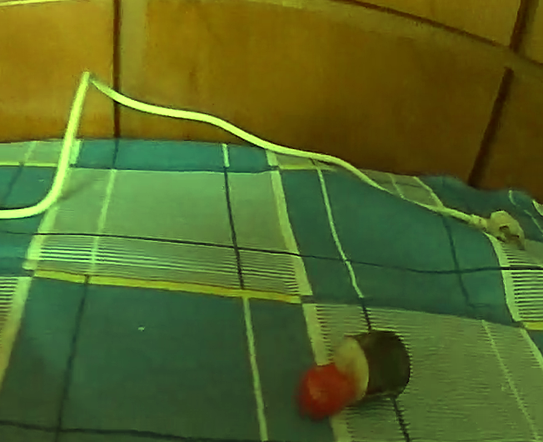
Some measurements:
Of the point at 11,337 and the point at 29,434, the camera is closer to the point at 29,434.
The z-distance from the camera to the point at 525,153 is 55.0 cm.
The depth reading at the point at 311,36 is 46.2 cm.
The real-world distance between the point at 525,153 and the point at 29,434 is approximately 57.1 cm.
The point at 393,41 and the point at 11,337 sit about 42.3 cm from each other.
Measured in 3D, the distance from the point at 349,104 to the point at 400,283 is 21.7 cm.
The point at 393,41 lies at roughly 47.4 cm from the camera.
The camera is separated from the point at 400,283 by 35.2 cm.
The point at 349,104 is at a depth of 50.0 cm.
